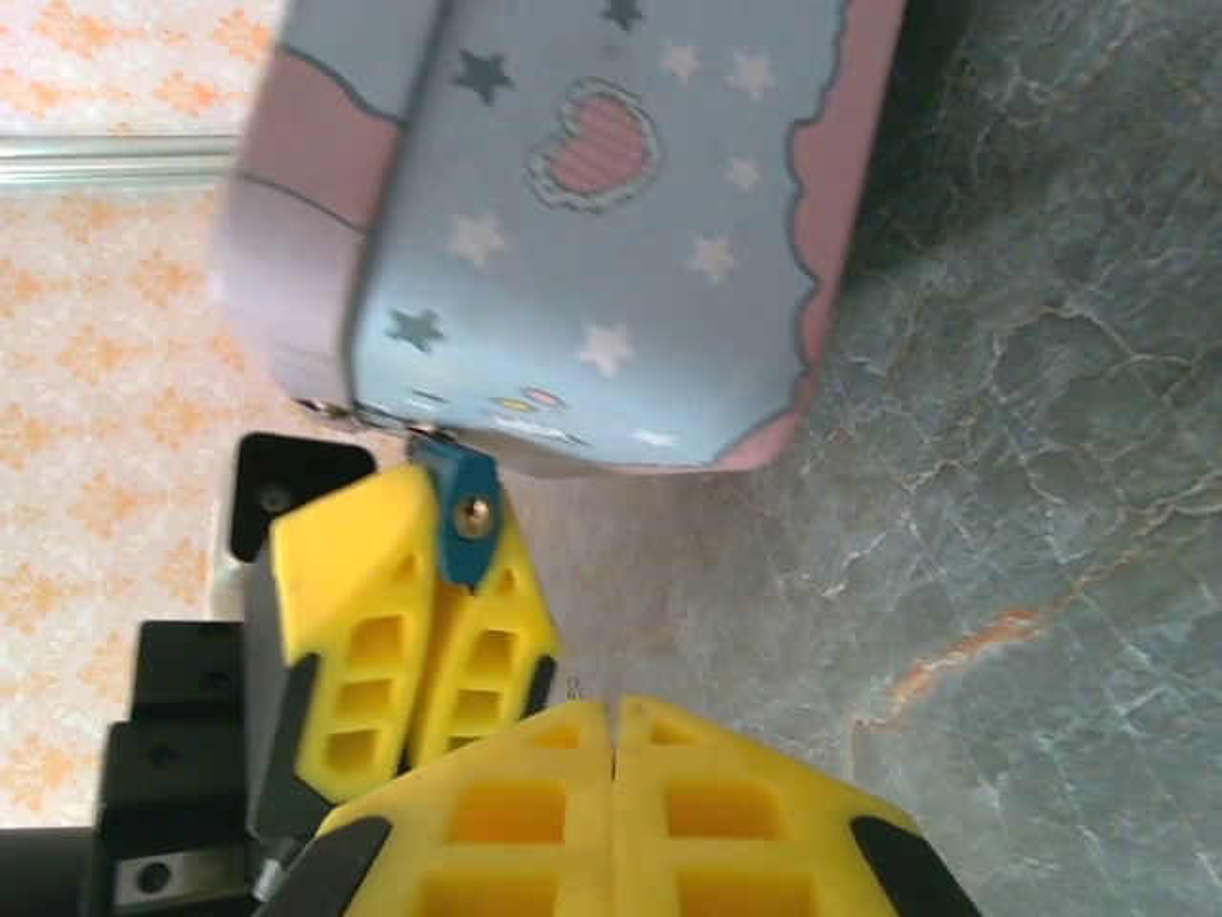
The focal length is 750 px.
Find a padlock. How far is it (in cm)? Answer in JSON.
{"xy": [461, 539], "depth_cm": 13.8}
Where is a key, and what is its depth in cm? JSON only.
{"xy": [573, 682], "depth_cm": 50.4}
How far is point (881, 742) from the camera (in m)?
0.178
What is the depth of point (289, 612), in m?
0.134
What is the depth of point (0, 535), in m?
0.632
